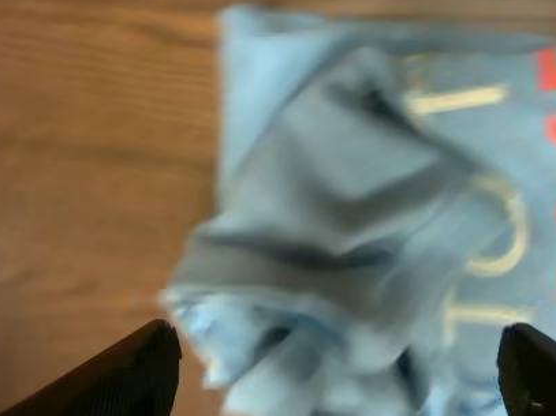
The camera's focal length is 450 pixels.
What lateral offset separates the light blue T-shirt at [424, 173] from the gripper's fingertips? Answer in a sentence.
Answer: The horizontal offset in the image from the tool tip to the light blue T-shirt at [424, 173] is 1.4 inches to the right.
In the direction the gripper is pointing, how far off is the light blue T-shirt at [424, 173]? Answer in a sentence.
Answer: Only counting the approach direction, the light blue T-shirt at [424, 173] is forward of the fingertip plane by 3.7 inches.
